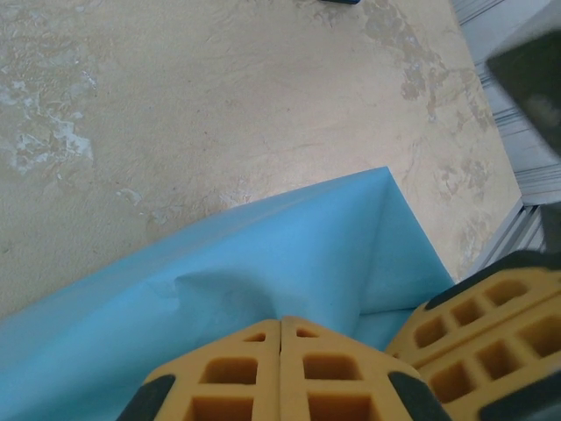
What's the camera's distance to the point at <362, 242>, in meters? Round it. 0.12 m
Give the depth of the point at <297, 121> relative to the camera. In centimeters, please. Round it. 31 cm
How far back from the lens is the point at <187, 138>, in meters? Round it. 0.25 m
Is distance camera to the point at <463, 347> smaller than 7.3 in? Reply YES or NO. YES
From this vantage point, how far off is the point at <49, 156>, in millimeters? 197 mm
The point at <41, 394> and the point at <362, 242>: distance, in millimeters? 96 mm
